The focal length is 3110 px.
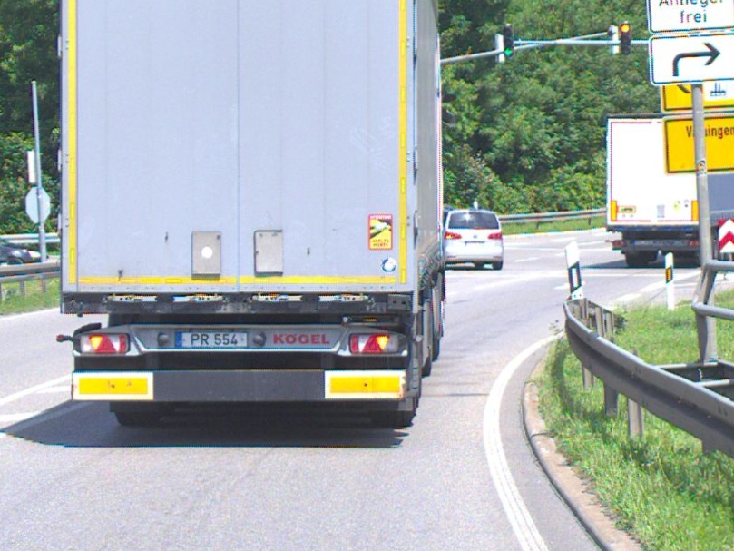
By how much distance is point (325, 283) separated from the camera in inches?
852

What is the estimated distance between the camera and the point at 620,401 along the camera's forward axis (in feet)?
78.1

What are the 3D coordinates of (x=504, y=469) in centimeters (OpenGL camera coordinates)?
(88, -123, -1988)

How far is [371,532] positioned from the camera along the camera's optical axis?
52.3 feet

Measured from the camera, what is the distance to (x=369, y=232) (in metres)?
21.6

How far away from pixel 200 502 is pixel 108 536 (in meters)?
1.93

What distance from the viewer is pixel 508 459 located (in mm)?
21156

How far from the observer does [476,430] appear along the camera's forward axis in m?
24.1

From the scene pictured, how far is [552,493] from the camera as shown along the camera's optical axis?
1842 centimetres

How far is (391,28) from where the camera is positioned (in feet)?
70.8

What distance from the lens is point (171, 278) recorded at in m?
21.6

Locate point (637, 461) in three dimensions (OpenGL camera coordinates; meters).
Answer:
(1.55, -1.06, -17.91)

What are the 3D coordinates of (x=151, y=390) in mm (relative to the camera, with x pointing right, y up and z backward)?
(-1513, -801, -21773)

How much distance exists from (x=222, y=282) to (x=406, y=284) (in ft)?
4.22
